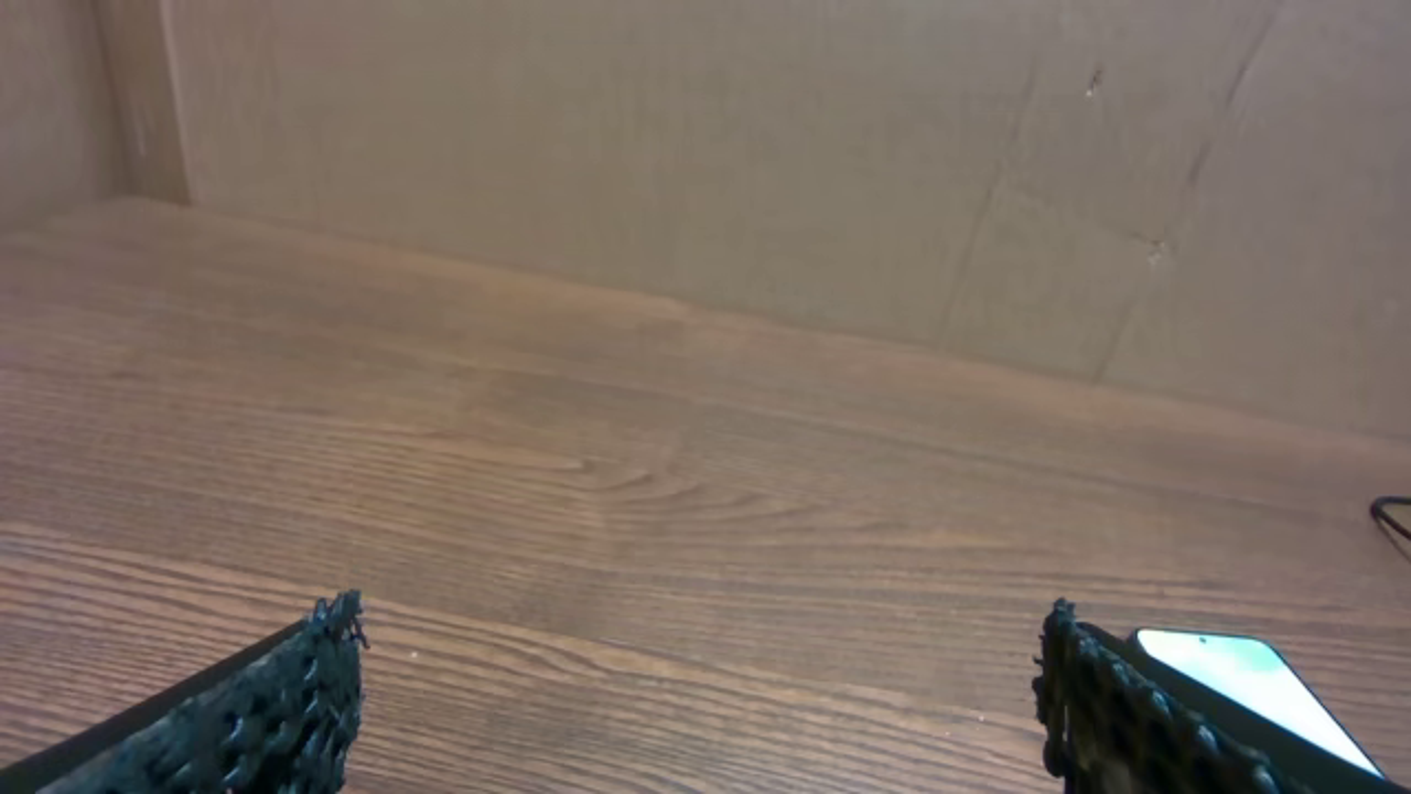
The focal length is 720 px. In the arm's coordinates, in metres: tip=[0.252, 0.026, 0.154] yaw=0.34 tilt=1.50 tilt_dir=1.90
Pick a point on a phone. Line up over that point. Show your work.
Phone: pixel (1235, 671)
Going straight down, the gripper lands: below the picture
Offset right in the picture ≈ 0.280 m
Offset up in the picture ≈ 0.160 m
Picture right, in the arm's axes = (cos(yaw), sin(yaw)) = (cos(0.34), sin(0.34)) = (0.943, 0.333)
Picture up, in the arm's axes = (-sin(yaw), cos(yaw)) = (-0.333, 0.943)
Move = offset right · picture right + offset up · picture up = 0.280 · (0.943, 0.333) + 0.160 · (-0.333, 0.943) = (0.211, 0.244) m
Goal = tip + move = (0.252, 0.026) + (0.211, 0.244) = (0.463, 0.270) m
Distance to move = √(0.211² + 0.244²) = 0.323 m
Lined up already (within 0.02 m)? 0.323 ≥ 0.02, so no
